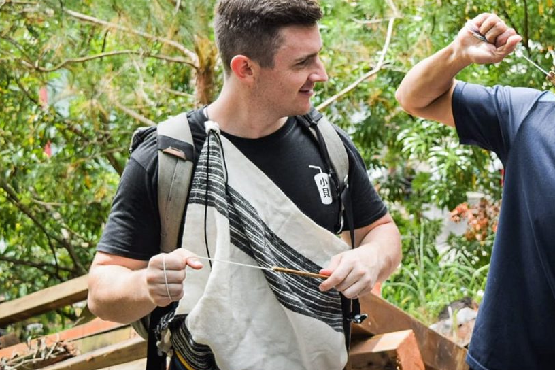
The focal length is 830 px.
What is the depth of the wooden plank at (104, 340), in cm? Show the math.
Endpoints: (75, 348), (133, 329)
Actual size ≈ 25.6 cm
Size in the image = √((133 - 75)² + (348 - 329)²) = 61 px
Depth = focal length × actual size / size in the image = 830 × 25.6 / 61 = 348.3 cm
